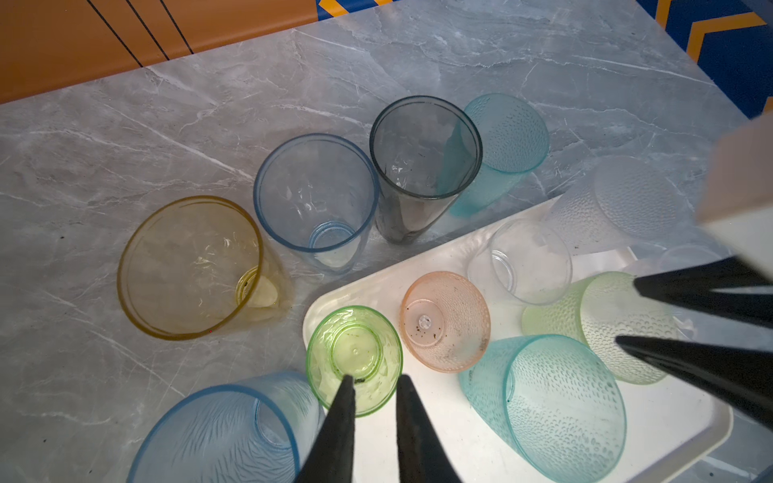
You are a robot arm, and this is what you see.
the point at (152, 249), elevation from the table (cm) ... 13.1
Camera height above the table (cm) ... 30.6
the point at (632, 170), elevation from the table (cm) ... 10.1
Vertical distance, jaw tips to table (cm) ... 20.0
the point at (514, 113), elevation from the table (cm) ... 11.2
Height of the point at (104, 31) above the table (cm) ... 3.2
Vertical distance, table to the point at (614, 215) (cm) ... 10.1
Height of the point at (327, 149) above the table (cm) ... 13.2
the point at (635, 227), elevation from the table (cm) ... 10.1
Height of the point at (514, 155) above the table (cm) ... 11.1
